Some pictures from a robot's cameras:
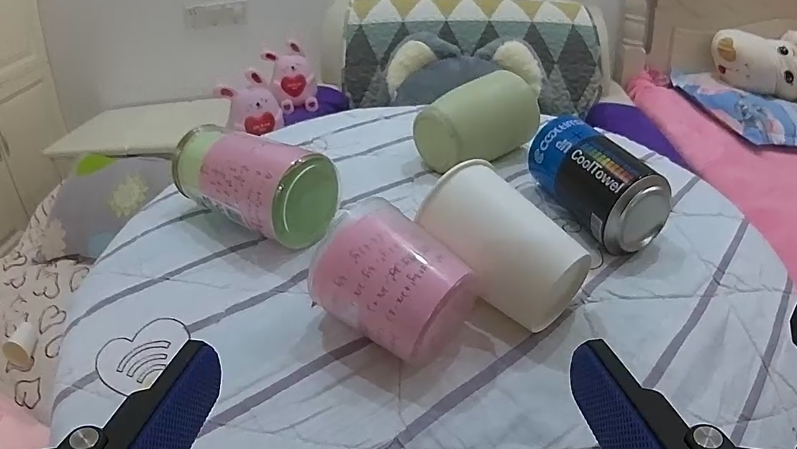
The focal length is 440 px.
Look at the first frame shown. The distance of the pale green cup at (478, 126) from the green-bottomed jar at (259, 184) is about 19.1 cm.
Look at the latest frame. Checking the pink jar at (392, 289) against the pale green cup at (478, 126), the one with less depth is the pink jar.
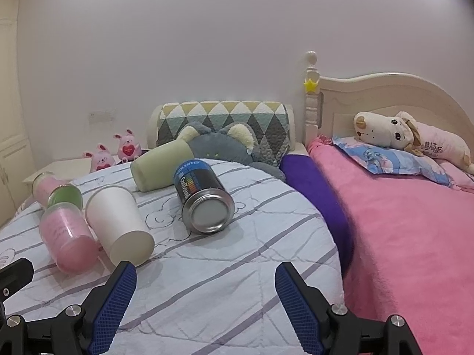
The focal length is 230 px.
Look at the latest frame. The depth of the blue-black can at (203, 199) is 26.0 cm.
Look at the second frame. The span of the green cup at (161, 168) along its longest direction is 11.5 cm.
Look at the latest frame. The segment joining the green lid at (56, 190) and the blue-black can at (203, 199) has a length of 22.6 cm.
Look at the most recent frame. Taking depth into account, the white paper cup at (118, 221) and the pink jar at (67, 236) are 6.1 cm apart.
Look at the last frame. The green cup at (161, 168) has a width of 7.3 cm.
